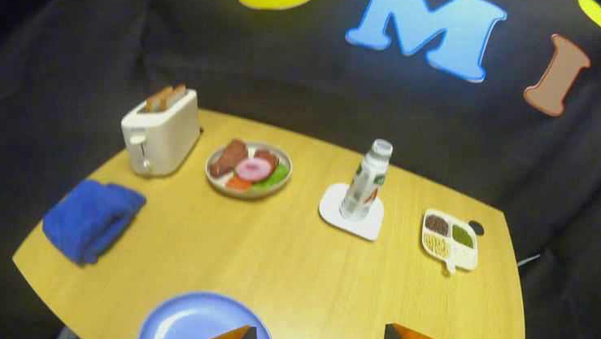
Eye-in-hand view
Q1. distance from camera to point (459,209) in mm?
A1. 630 mm.

Q2. Compute the depth of point (311,265) in camera coordinates. I need it in mm.
A2. 439 mm.

Q3. what is distance of point (341,121) to the camera
I need it in mm.
A3. 726 mm.

Q4. Compare point (255,200) with point (353,166): which one is closer to the camera?
A4. Point (255,200).

Q5. What's the 3D distance point (341,121) to point (353,166) in mm?
A5. 150 mm.

Q6. For this image, is the camera closer to point (154,264) or not, when compared with point (349,45)? Return a boolean.
A6. True

